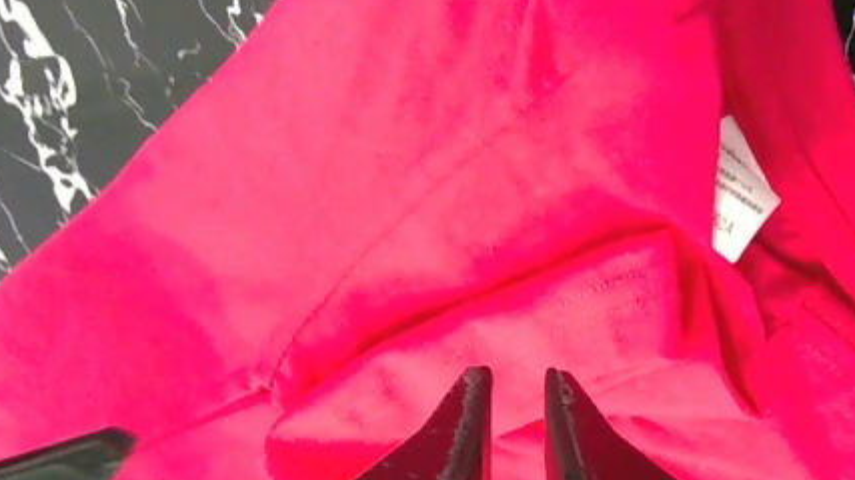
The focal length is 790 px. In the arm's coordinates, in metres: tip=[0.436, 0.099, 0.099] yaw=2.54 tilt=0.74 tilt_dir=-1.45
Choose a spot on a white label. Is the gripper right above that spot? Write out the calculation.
White label: at (745, 199)
Spot straight below the gripper: (638, 295)
Error right in the image ≈ 0.024 m
Error up in the image ≈ 0.026 m
Image right, in the arm's axes = (cos(yaw), sin(yaw)) = (cos(2.54), sin(2.54)) = (-0.824, 0.566)
Image up, in the arm's axes = (-sin(yaw), cos(yaw)) = (-0.566, -0.824)
Move = error right · image right + error up · image up = 0.024 · (-0.824, 0.566) + 0.026 · (-0.566, -0.824) = (-0.034, -0.008) m
Target = tip + move = (0.436, 0.099) + (-0.034, -0.008) = (0.402, 0.091) m
Distance to move = √((-0.034)² + (-0.008)²) = 0.035 m
Lined up (within 0.02 m)? 0.035 ≥ 0.02, so no
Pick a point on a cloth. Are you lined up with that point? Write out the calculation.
Cloth: at (447, 169)
Spot straight below the gripper: (638, 295)
Error right in the image ≈ -0.059 m
Error up in the image ≈ 0.025 m
Image right, in the arm's axes = (cos(yaw), sin(yaw)) = (cos(2.54), sin(2.54)) = (-0.824, 0.566)
Image up, in the arm's axes = (-sin(yaw), cos(yaw)) = (-0.566, -0.824)
Move = error right · image right + error up · image up = -0.059 · (-0.824, 0.566) + 0.025 · (-0.566, -0.824) = (0.034, -0.054) m
Target = tip + move = (0.436, 0.099) + (0.034, -0.054) = (0.470, 0.045) m
Distance to move = √(0.034² + (-0.054)²) = 0.064 m
Lined up (within 0.02 m)? 0.064 ≥ 0.02, so no
